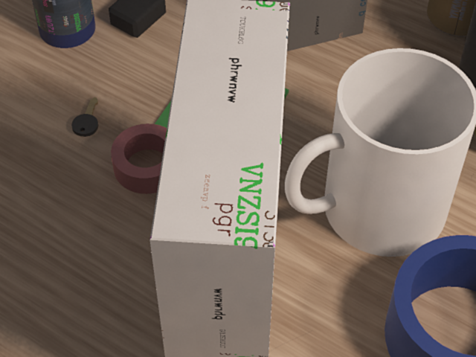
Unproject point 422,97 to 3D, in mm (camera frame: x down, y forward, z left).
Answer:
(-55, 659, -126)

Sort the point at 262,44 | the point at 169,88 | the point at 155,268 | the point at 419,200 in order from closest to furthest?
the point at 155,268, the point at 262,44, the point at 419,200, the point at 169,88

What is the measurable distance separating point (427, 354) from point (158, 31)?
36.8 centimetres

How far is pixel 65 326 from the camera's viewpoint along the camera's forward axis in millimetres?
638

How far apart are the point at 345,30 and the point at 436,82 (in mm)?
168

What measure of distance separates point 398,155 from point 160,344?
197mm

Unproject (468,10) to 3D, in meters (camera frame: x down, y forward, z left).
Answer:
(-0.134, 0.771, -0.184)

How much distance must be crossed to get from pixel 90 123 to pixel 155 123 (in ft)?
0.162

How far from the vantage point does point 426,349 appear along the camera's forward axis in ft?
1.887

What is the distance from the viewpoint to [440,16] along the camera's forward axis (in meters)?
0.789

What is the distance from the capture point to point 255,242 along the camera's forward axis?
0.443 m

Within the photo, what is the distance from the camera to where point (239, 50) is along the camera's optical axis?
1.695ft

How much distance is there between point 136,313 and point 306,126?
0.203m

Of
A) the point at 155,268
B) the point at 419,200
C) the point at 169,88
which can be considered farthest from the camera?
the point at 169,88

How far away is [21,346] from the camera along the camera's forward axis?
0.629 m

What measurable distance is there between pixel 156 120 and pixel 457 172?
242 millimetres

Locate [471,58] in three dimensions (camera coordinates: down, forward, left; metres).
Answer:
(-0.091, 0.736, -0.178)

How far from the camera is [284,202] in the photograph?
27.51 inches

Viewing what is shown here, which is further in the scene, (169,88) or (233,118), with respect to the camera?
(169,88)

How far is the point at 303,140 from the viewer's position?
73.3 centimetres

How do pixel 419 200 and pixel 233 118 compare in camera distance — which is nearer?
pixel 233 118

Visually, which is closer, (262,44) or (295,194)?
(262,44)

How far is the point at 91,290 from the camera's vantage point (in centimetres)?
65.5
